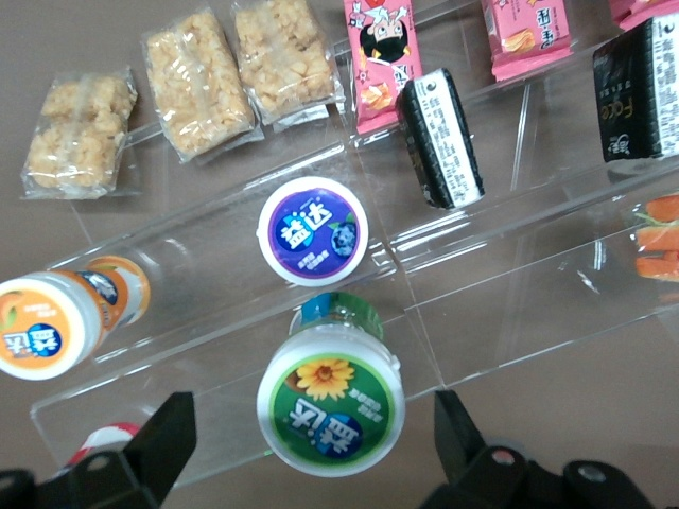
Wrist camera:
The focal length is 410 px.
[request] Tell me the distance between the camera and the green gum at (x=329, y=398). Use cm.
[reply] 14.7
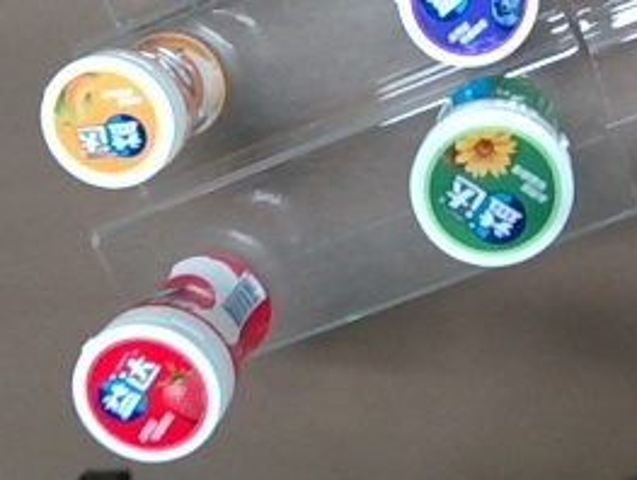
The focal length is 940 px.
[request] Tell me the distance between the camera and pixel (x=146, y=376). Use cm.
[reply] 35.3
